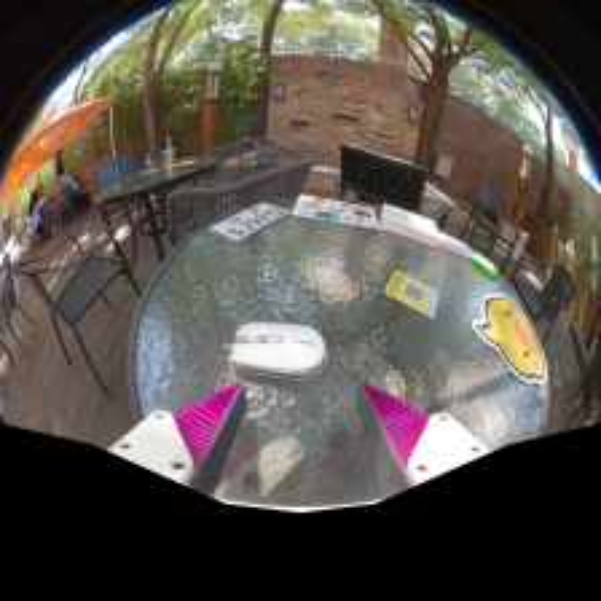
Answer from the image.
Estimate the camera's range to the point at column 441, row 385.
a. 0.232 metres b. 0.115 metres c. 0.057 metres d. 0.469 metres
a

Find the real distance, not the image one, between the point at column 339, row 344 and the point at column 395, row 130.
a. 4.226 metres b. 1.062 metres c. 1.683 metres d. 2.667 metres
a

Estimate the real-world distance between the point at column 398, row 234 and the point at column 175, row 261.
a. 0.478 metres b. 0.246 metres c. 1.803 metres d. 0.928 metres
a

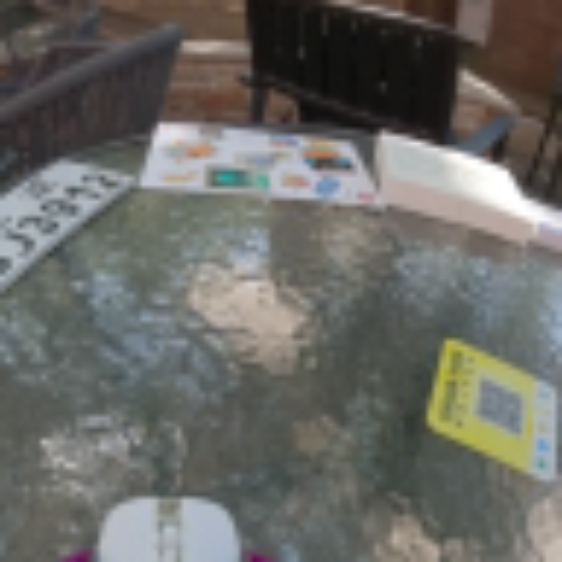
Estimate the camera's range to the point at column 61, row 219.
a. 0.075 metres b. 0.788 metres c. 0.360 metres d. 0.164 metres
c

Find the real distance, not the image one, between the point at column 79, row 488 and the point at column 61, row 219.
a. 0.441 metres b. 0.116 metres c. 0.226 metres
c

Estimate the real-world distance between the point at column 465, row 289 and the point at column 8, row 471.
a. 0.047 metres b. 0.327 metres c. 0.171 metres d. 0.089 metres
b

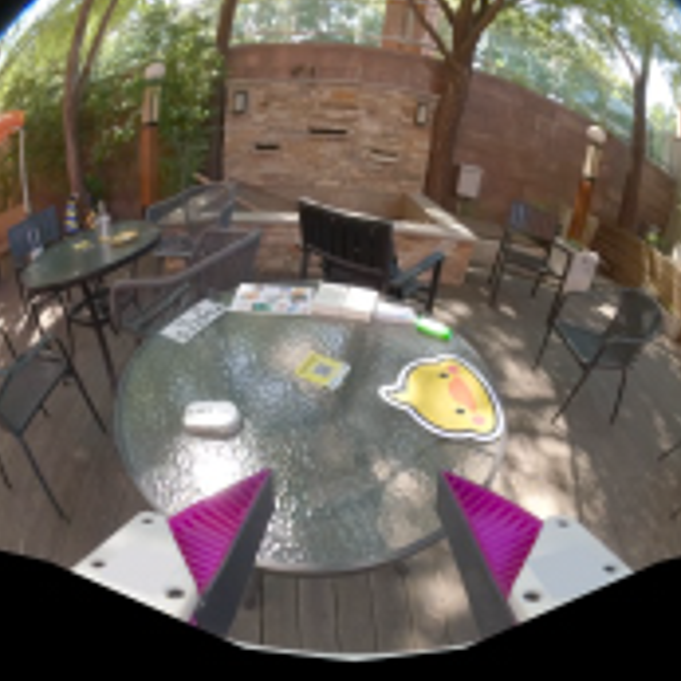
Estimate the camera's range to the point at column 517, row 127.
a. 2.135 metres b. 3.727 metres
b

Find the real distance, not the image one, between the point at column 576, row 123 and the point at column 525, row 474.
a. 3.841 metres b. 5.385 metres
b

Estimate the real-world distance between the point at column 179, row 210 and the point at column 360, row 72.
a. 4.070 metres b. 1.947 metres c. 5.884 metres d. 2.815 metres
d

